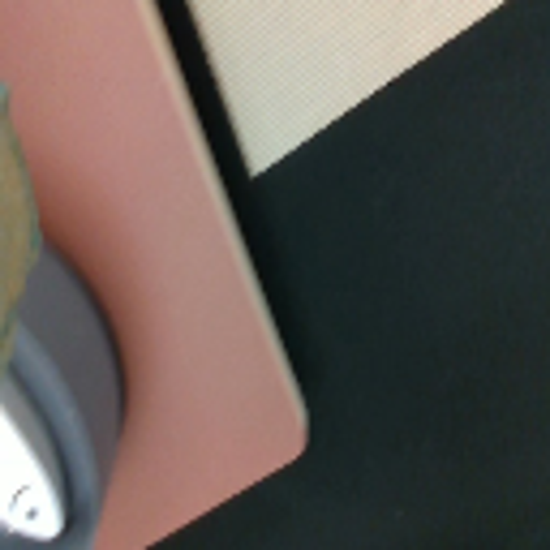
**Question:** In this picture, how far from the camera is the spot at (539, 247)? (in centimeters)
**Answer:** approximately 26.0 centimeters

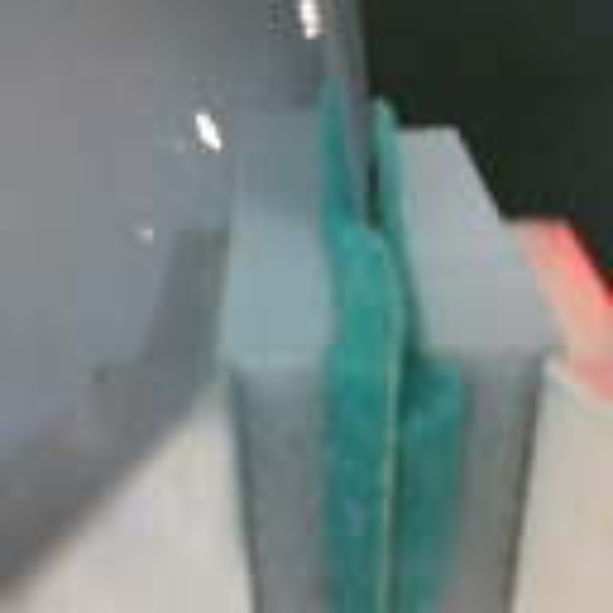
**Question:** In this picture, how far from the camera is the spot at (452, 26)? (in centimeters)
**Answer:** approximately 21.5 centimeters

